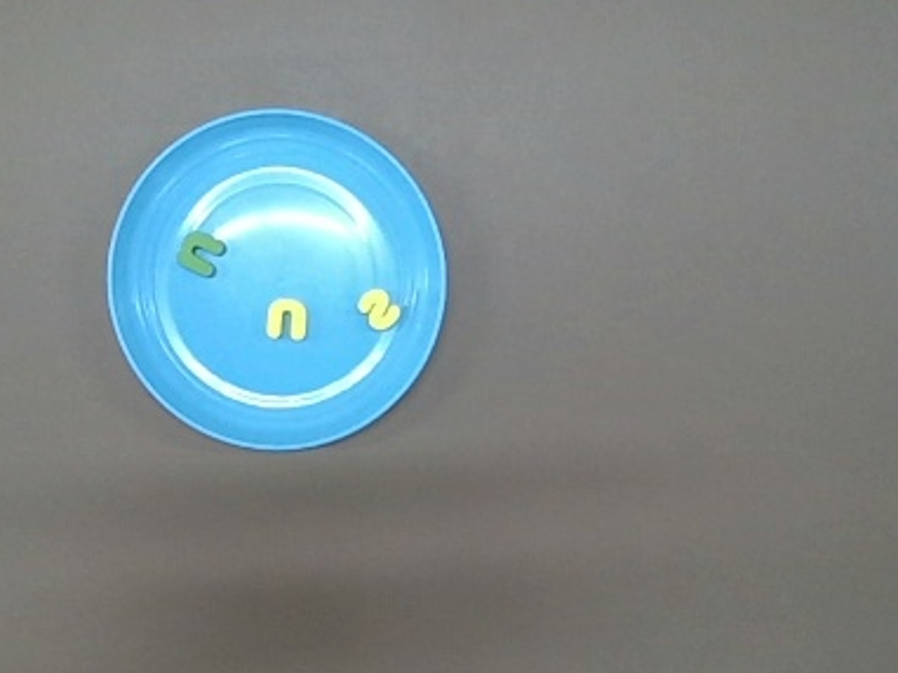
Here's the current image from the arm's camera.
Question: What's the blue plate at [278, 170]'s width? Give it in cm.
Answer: 20.0

